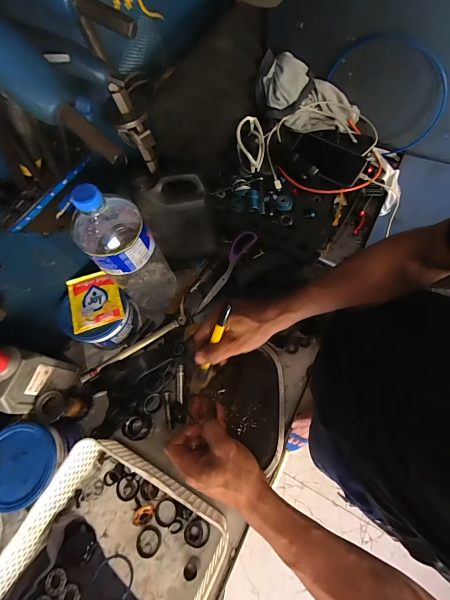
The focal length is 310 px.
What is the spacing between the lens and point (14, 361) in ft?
1.44

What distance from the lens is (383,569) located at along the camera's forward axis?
0.34 meters

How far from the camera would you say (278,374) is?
53.3 centimetres

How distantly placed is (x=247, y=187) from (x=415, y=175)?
0.42 meters

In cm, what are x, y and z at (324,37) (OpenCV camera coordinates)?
(21.8, -57.7, 59.4)

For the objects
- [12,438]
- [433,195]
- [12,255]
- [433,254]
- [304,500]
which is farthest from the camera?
[304,500]

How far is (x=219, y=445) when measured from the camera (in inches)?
15.58

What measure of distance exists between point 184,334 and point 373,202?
0.49m

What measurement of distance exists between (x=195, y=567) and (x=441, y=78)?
0.89 metres

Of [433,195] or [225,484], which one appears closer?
[225,484]

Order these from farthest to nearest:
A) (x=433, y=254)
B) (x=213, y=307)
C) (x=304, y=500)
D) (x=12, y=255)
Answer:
(x=304, y=500)
(x=213, y=307)
(x=12, y=255)
(x=433, y=254)

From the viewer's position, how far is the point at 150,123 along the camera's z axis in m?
0.43

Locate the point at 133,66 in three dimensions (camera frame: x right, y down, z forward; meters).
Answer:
(-0.135, -0.355, 0.436)

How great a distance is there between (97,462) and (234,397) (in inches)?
9.21

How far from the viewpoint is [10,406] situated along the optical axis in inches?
17.51

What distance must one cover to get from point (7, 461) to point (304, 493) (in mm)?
1093

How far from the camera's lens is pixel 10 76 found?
149 millimetres

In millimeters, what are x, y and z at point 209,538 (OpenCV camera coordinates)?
(-18, 336, 481)

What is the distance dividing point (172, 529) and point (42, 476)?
7.67 inches

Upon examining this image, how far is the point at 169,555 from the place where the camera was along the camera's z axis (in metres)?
0.49

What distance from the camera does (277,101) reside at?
601 mm

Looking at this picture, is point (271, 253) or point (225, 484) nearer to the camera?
point (225, 484)

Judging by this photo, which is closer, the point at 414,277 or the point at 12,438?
the point at 414,277
